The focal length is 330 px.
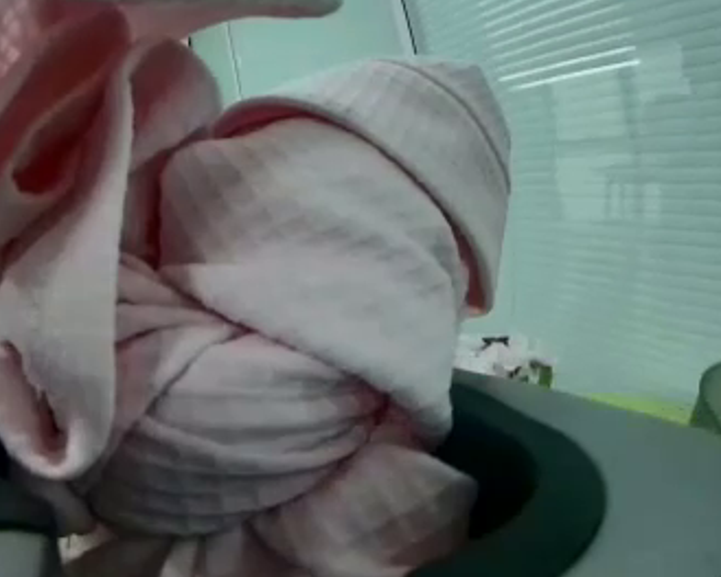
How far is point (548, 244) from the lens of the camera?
0.643m

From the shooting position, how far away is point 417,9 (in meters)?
0.603

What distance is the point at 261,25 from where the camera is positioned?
3.444 feet

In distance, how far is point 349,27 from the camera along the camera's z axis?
754mm

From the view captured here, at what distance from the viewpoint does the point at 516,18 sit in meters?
0.484

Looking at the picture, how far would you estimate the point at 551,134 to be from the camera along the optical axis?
552 mm

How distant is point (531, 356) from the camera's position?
0.440 meters

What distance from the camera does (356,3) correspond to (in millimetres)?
699

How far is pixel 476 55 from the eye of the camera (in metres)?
0.575
